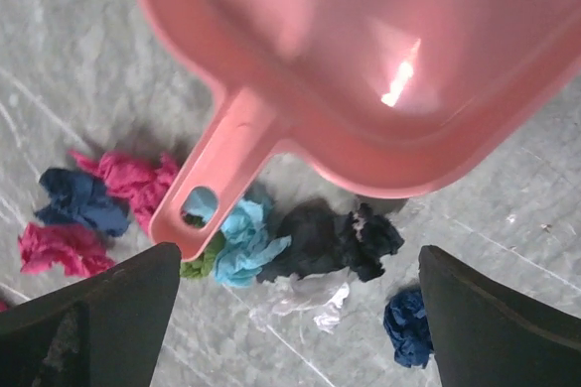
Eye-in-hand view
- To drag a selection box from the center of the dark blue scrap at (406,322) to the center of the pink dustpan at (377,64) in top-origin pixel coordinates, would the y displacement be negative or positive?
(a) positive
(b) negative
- b
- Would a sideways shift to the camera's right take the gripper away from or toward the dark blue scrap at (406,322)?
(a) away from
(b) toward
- b
